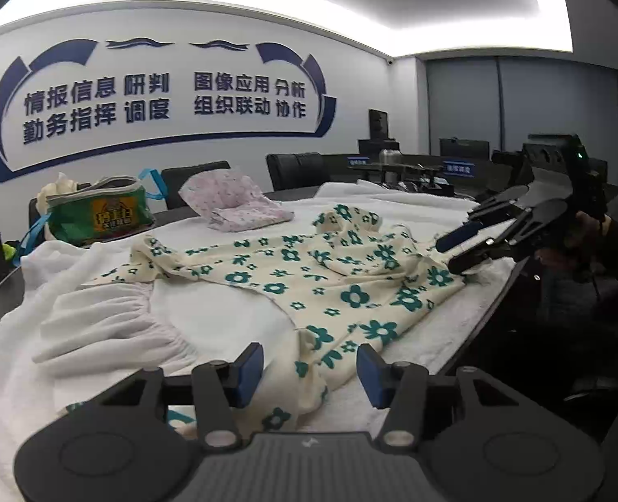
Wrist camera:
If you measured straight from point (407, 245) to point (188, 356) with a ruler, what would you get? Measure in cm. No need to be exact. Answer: About 32 cm.
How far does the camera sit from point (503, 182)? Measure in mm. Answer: Maybe 997 mm.
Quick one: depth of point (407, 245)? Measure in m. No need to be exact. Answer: 0.41 m.
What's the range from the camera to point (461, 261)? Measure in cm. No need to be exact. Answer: Close to 27 cm.
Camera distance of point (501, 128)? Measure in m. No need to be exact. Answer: Estimated at 3.34 m.
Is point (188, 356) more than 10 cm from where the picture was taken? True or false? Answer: true
